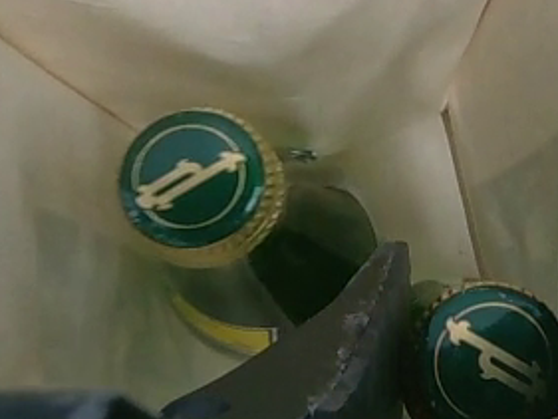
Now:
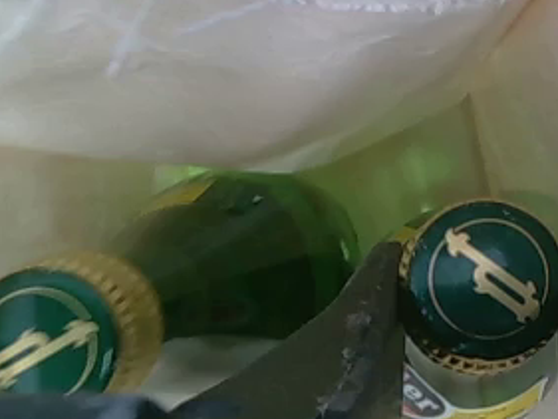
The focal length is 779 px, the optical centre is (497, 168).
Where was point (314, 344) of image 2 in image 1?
on the gripper
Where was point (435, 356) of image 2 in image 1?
moved
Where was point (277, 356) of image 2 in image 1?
on the gripper
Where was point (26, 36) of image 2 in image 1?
out of view
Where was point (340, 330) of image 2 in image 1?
on the gripper
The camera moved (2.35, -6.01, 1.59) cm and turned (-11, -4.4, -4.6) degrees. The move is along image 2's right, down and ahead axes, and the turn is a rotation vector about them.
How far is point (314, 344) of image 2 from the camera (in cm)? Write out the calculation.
Match in image 1: it moves with the camera, so can't triangulate
Depth by eye ≈ 9.7 cm
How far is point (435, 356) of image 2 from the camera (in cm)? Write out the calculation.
Match in image 1: it moved, so can't triangulate
Depth by eye ≈ 12.7 cm
